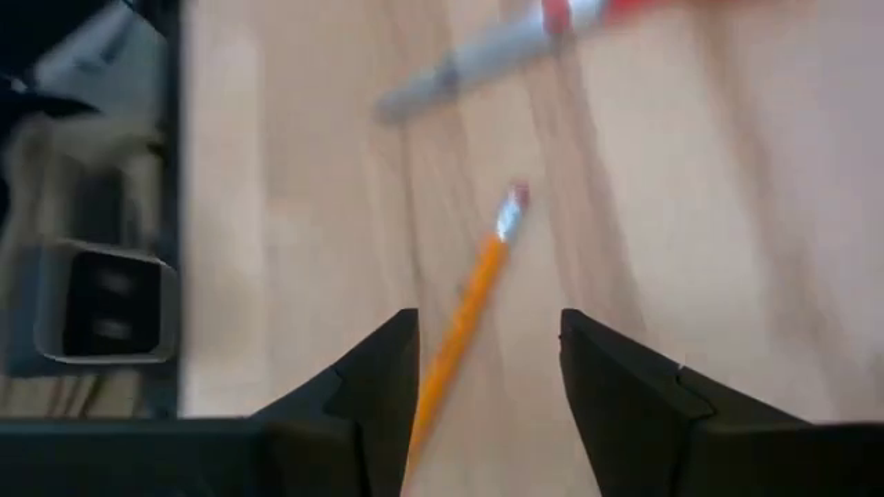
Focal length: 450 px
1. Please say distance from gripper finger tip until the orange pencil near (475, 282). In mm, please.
52
